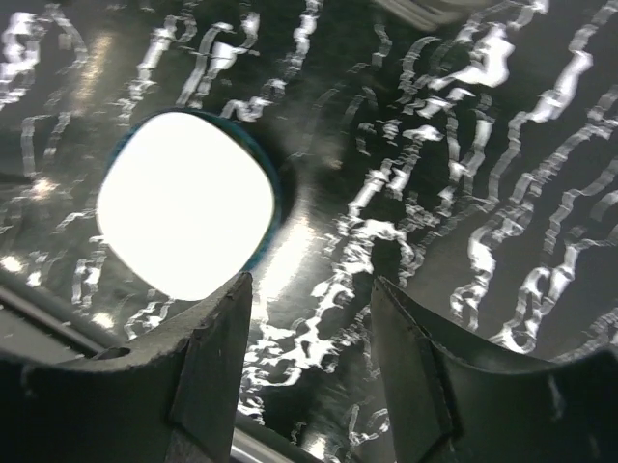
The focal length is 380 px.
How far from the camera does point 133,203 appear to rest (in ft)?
0.774

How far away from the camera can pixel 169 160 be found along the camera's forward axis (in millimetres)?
230

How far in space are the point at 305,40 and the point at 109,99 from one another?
0.159m

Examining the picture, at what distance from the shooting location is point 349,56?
269mm

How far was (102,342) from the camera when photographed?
1.123ft

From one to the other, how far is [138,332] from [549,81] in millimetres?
381

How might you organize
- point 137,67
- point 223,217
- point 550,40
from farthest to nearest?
point 137,67
point 550,40
point 223,217

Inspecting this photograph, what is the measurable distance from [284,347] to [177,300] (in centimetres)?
10.0

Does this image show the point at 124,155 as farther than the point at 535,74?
No

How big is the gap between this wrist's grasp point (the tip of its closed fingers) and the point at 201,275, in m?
0.107

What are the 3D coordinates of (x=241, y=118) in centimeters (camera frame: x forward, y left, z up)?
(28.5, 5.4, 8.9)

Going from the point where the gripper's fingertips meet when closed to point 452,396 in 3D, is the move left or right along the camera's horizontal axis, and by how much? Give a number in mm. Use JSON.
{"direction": "right", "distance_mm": 25}

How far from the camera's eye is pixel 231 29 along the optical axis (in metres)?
0.272

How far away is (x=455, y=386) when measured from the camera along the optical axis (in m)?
0.061

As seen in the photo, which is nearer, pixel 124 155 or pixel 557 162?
pixel 124 155

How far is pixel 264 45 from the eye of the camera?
0.273m

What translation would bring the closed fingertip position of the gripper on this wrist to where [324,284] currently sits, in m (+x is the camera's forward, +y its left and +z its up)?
(0.158, -0.012, -0.020)

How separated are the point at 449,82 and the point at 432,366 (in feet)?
0.805

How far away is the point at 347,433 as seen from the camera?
1.101 ft

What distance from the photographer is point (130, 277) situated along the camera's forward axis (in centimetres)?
32.4

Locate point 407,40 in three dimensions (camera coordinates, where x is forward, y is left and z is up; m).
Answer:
(0.262, -0.067, 0.137)

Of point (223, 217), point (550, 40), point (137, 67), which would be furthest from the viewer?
point (137, 67)

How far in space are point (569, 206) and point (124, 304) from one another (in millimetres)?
367

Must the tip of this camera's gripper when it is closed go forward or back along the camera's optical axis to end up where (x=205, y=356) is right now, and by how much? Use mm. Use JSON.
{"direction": "back", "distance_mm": 61}

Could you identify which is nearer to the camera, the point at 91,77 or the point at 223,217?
the point at 223,217

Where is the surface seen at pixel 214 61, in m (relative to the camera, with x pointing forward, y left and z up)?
(0.278, 0.073, 0.129)

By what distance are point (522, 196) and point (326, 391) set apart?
0.734 ft
